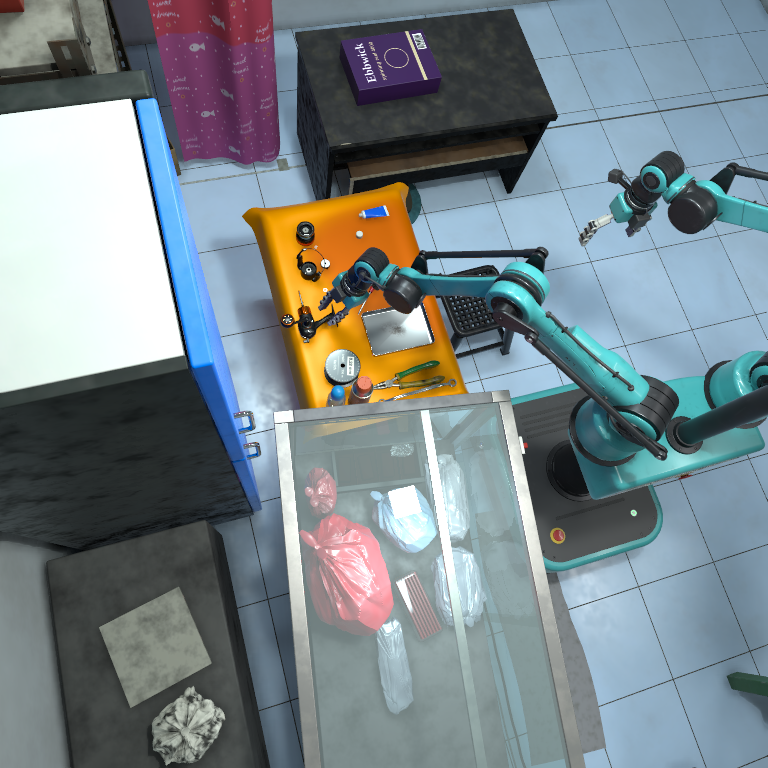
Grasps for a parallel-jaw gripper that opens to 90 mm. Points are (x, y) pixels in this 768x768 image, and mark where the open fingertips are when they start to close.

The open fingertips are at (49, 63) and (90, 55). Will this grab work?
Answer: Yes

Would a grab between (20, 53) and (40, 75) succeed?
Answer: No

